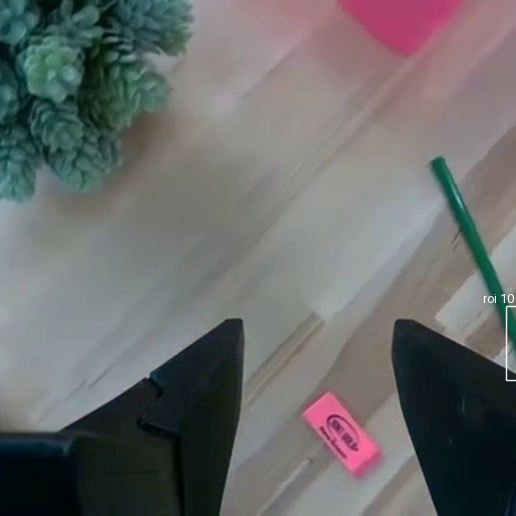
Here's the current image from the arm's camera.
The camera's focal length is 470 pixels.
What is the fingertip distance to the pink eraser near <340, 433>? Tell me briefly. I'd put it at 18cm.
